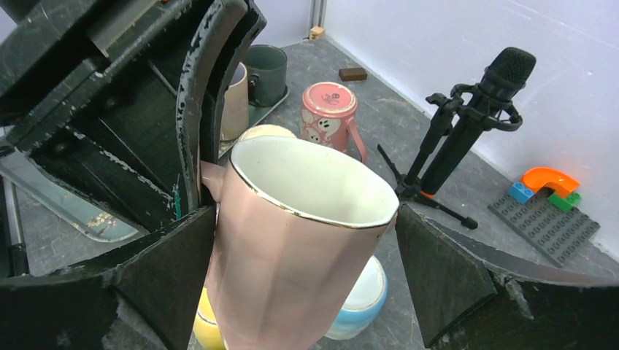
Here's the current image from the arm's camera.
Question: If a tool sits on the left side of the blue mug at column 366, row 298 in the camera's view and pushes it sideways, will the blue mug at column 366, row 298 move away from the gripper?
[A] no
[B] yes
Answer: B

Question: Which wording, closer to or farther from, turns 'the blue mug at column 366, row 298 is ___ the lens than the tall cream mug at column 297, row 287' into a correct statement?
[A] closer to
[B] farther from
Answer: B

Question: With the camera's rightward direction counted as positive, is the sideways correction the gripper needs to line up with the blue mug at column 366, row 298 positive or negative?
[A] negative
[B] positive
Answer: B

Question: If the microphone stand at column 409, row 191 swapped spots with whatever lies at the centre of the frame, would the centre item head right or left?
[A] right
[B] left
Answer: A

